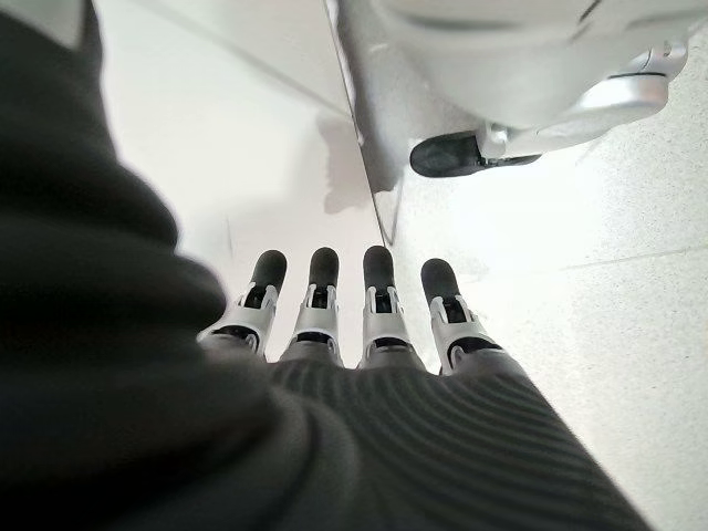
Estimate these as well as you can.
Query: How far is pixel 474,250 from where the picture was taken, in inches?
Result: 20.1 in
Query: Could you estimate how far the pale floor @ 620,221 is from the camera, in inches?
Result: 17.5 in
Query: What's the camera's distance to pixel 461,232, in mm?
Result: 512 mm
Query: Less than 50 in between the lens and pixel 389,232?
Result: yes
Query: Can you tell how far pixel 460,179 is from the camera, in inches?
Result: 19.8 in
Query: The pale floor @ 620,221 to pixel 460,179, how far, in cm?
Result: 21.5 cm
